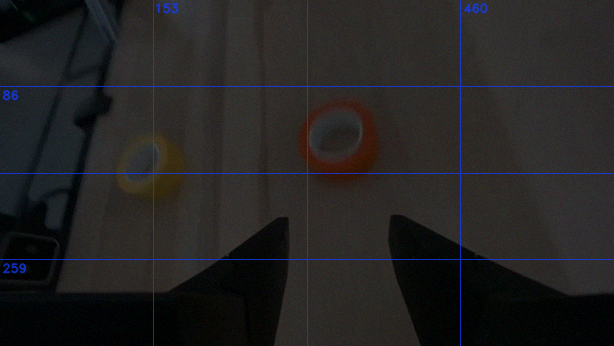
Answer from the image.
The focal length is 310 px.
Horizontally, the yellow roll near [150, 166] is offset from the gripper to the left.
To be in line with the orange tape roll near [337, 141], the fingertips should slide 14 millimeters to the right.
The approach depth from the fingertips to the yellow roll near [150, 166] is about 184 millimeters.
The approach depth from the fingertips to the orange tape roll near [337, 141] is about 146 millimeters.
